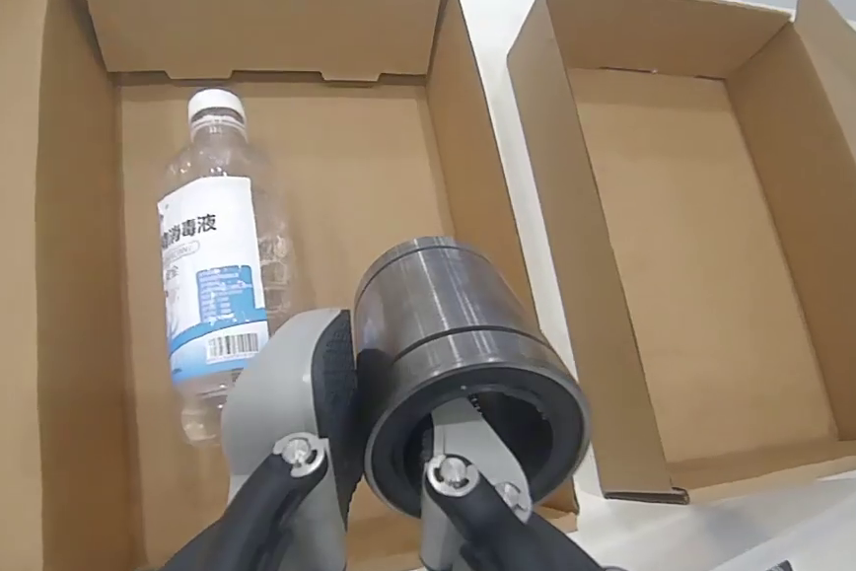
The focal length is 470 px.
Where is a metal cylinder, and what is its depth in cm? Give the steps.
Location: (440, 327)
Opposite edges: (360, 381), (563, 364)
Size in pixels = √((563 − 360)² + (381 − 364)²) = 204 px
Real size ≈ 5.2 cm
Depth = focal length × real size / size in pixels = 470 × 5.2 / 204 = 12.0 cm
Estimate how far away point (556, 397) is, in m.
0.11
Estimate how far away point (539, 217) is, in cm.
31.9
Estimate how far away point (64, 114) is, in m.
0.23
